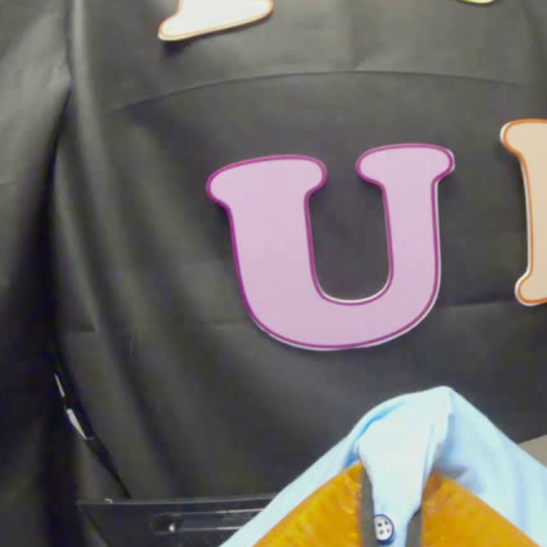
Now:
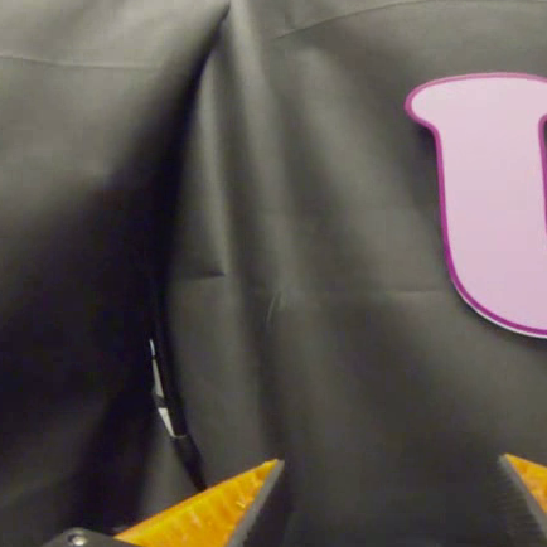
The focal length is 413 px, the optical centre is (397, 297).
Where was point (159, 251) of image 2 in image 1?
[52, 310]
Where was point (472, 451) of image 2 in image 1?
[281, 429]
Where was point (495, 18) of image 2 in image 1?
[284, 94]
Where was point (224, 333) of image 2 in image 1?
[105, 364]
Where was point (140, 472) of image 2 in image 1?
[69, 464]
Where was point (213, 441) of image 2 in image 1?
[112, 439]
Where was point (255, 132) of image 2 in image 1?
[103, 212]
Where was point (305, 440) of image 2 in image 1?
[172, 429]
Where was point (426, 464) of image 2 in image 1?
[253, 440]
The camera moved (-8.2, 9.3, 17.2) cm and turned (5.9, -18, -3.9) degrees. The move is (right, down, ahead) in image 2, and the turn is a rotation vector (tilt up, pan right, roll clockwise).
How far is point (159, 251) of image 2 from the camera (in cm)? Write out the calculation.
Same point in image 1: (52, 310)
Lens distortion: too large to triangulate
Estimated depth ≈ 35.2 cm
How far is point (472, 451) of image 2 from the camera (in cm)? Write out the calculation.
Same point in image 1: (281, 429)
Lens distortion: too large to triangulate
Estimated depth ≈ 37.5 cm
